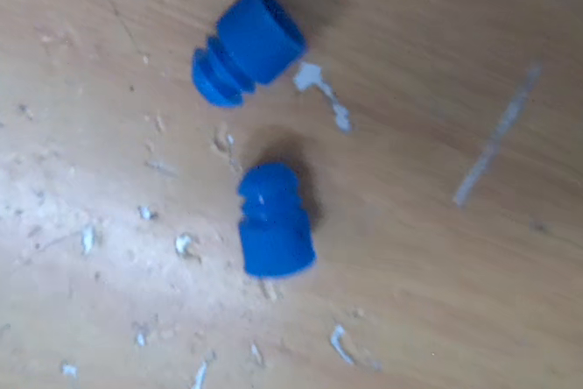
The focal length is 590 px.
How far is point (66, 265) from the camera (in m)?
0.141
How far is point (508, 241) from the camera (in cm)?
13.0
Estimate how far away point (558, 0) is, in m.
0.111
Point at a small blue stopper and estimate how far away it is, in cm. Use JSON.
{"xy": [279, 253], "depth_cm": 12.0}
